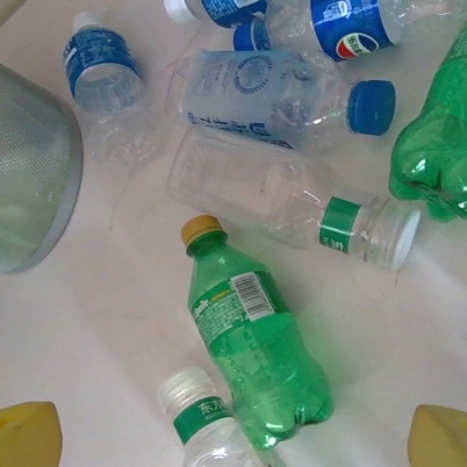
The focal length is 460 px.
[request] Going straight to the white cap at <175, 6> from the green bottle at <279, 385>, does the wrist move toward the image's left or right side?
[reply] left
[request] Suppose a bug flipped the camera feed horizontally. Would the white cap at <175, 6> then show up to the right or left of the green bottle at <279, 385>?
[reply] right
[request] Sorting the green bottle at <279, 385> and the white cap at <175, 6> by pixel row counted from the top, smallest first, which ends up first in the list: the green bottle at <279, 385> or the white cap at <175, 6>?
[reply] the white cap
